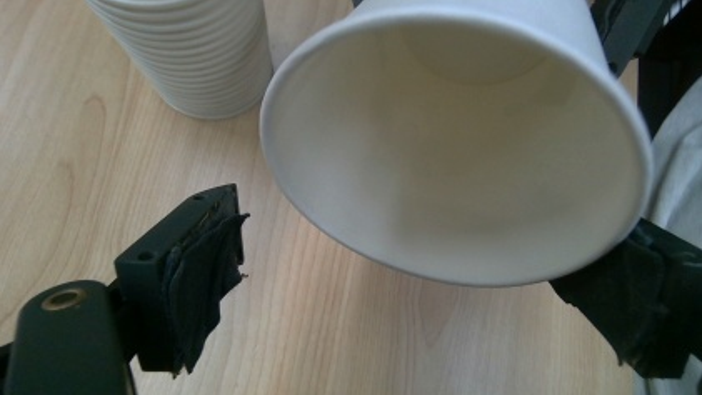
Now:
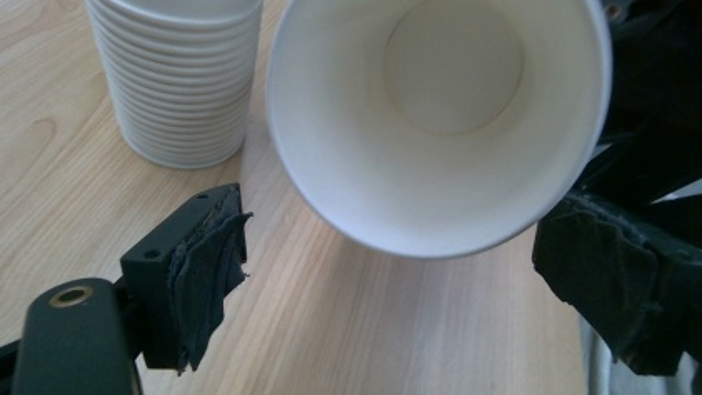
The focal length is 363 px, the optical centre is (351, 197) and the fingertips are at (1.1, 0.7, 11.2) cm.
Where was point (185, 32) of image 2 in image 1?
[184, 8]
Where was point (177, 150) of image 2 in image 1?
[214, 105]
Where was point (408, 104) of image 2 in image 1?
[431, 58]
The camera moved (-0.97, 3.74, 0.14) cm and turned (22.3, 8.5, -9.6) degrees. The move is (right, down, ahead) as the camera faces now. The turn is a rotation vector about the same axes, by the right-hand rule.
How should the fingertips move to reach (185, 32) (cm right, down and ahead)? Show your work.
Match in image 1: (184, 8)
Lens distortion: small
With the camera's turn undone = (184, 8) rotated by (-22.3, -8.5, 9.6) degrees = (162, 129)
Shift in y = 129 - 32 = 97 px
Pixels from centre = 129 - 197 = -68 px
Depth = (focal length * move down - pixels from centre * move ahead) / shift = (363 * 3.74 - (-68) * 0.14) / 97 = (1357.62 - (-9.52)) / 97 = 1367.14 / 97 = 14.1 cm
Right of the camera = (x - centre x) * depth / focal length = (185 - 351) * 14.1 / 363 = -6.4 cm
Down from the camera = (y - centre y) * depth / focal length = (32 - 197) * 14.1 / 363 = -6.4 cm
Offset = (right, down, depth) - fingertips = (-6.4, -6.4, 14.1) - (1.1, 0.7, 11.2) = (-7.5, -7.1, 2.9) cm
If I closed now, would that point be between the fingertips? no
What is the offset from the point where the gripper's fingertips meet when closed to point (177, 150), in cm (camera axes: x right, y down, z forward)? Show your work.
Match in image 1: (214, 105)
Lens distortion: small
With the camera's turn undone = (214, 105) rotated by (-22.3, -8.5, 9.6) degrees = (160, 220)
Shift in y = 220 - 150 = 70 px
Pixels from centre = 220 - 197 = 23 px
Depth = (focal length * move down - pixels from centre * move ahead) / shift = (363 * 3.74 - 23 * 0.14) / 70 = (1357.62 - 3.22) / 70 = 1354.4 / 70 = 19.3 cm
Right of the camera = (x - centre x) * depth / focal length = (177 - 351) * 19.3 / 363 = -9.3 cm
Down from the camera = (y - centre y) * depth / focal length = (150 - 197) * 19.3 / 363 = -2.5 cm
Offset = (right, down, depth) - fingertips = (-9.3, -2.5, 19.3) - (1.1, 0.7, 11.2) = (-10.4, -3.2, 8.1) cm
If I closed now, would that point be between the fingertips? no
